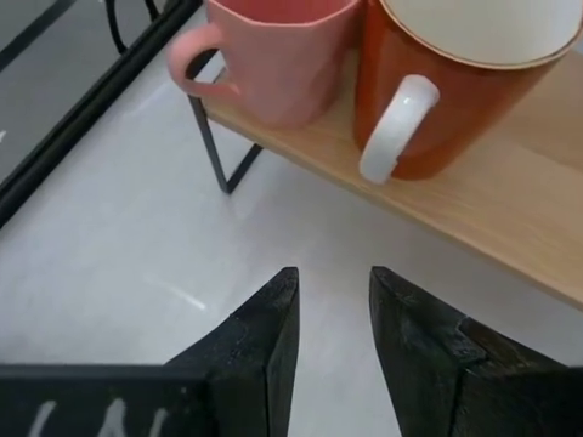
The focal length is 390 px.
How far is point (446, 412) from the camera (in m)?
0.063
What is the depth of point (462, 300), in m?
0.392
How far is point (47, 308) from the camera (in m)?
0.380
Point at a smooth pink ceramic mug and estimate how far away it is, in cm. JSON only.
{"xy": [282, 38], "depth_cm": 18.7}
